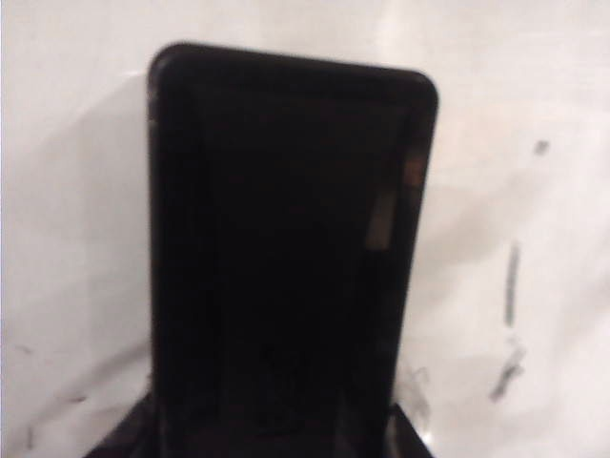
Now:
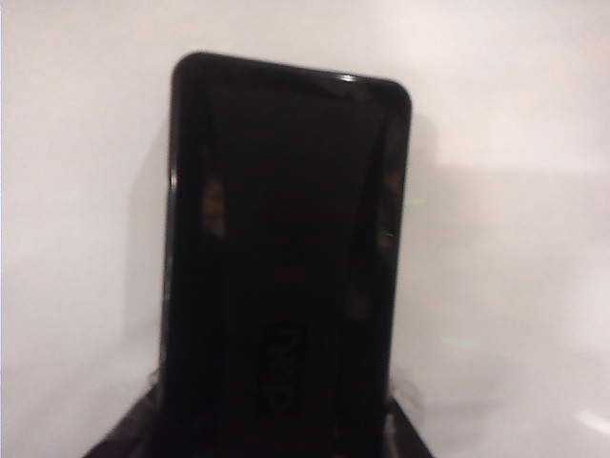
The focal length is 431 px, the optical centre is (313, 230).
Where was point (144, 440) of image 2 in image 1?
on the gripper
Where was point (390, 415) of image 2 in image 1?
on the gripper
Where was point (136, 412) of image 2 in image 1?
on the gripper
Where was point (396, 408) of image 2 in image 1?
on the gripper
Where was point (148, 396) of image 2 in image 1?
on the gripper
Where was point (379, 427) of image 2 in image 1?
on the gripper
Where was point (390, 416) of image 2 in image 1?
on the gripper
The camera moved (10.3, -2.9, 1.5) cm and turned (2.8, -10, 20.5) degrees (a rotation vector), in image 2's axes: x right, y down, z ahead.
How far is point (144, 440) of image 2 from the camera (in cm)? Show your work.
In image 1: it moves with the camera, so can't triangulate
Depth ≈ 8.0 cm
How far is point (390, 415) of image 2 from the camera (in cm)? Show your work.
In image 1: it moves with the camera, so can't triangulate
Depth ≈ 8.9 cm
